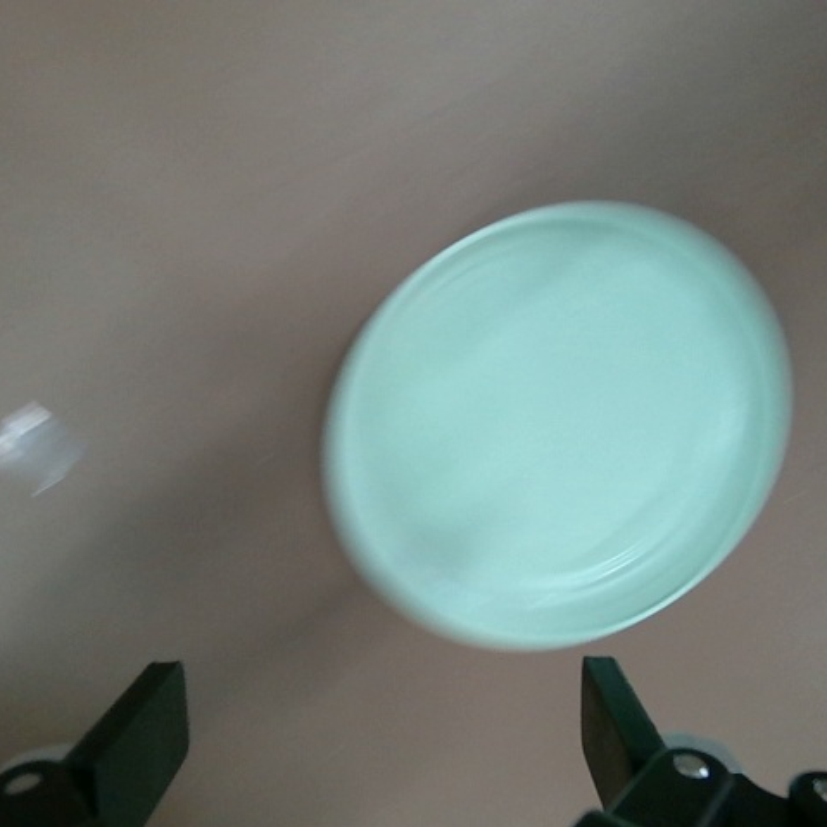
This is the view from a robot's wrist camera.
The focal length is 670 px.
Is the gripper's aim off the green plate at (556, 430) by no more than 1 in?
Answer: No.
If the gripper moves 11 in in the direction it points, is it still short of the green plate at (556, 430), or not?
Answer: No.
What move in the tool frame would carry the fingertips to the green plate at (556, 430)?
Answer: Right: 2.7 in, up: 1.8 in, forward: 5.8 in.
